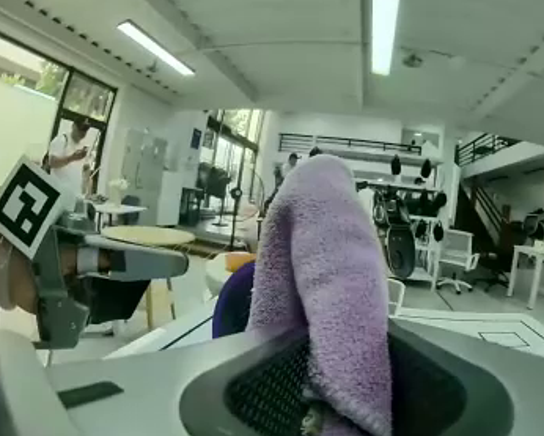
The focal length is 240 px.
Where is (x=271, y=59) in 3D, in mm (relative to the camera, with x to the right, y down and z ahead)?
(-124, -2133, 2899)

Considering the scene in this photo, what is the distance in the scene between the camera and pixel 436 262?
263.2cm

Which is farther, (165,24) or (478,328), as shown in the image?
(165,24)

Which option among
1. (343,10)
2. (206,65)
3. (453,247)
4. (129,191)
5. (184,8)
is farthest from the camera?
(129,191)

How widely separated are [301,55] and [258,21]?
0.726 metres

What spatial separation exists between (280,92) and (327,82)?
0.989m

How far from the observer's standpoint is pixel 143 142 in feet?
13.207

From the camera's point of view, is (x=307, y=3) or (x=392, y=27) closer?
(x=392, y=27)

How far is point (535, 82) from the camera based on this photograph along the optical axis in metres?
1.379

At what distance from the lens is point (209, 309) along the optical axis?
20.27 inches

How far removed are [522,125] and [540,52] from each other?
77.45 inches

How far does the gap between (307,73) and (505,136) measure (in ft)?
11.154

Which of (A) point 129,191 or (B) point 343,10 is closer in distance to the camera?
(B) point 343,10

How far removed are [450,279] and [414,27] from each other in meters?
3.268

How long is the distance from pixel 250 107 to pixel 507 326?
15.444 ft

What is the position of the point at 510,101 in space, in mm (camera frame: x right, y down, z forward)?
(3181, -1650, 1947)

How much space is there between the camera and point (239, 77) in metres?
3.530

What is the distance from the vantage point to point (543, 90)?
1.406 meters

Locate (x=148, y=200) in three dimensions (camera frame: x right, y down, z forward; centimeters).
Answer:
(-223.0, -28.2, 431.8)

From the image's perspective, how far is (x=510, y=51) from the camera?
1248mm

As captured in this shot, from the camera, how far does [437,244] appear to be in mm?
2632

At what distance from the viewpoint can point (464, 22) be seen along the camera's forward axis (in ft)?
4.124

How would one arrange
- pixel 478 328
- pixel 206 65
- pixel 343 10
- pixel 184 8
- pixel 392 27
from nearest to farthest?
pixel 478 328, pixel 392 27, pixel 343 10, pixel 184 8, pixel 206 65
